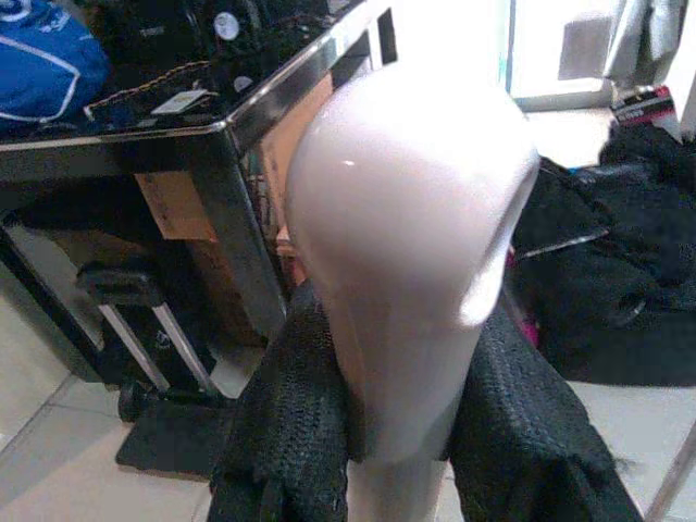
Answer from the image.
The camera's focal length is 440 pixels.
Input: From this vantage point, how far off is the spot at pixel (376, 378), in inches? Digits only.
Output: 2.4
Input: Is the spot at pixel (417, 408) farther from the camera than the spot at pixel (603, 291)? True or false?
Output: false
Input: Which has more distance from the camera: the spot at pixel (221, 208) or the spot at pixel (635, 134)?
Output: spot at pixel (635, 134)
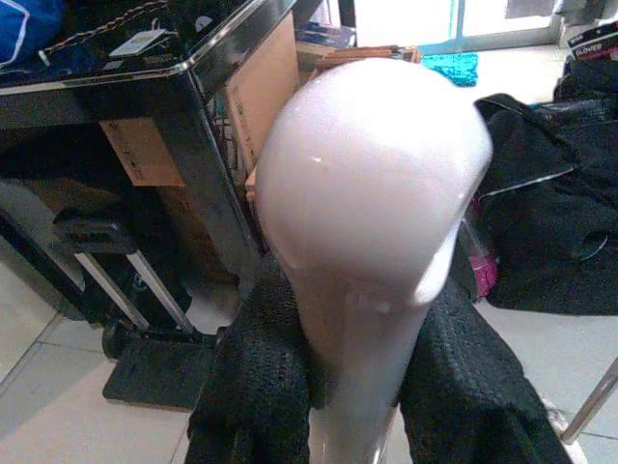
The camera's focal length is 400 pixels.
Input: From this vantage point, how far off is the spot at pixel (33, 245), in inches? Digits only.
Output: 40.2
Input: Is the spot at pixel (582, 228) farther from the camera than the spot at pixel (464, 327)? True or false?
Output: true
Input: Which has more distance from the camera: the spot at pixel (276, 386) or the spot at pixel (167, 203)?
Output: spot at pixel (167, 203)
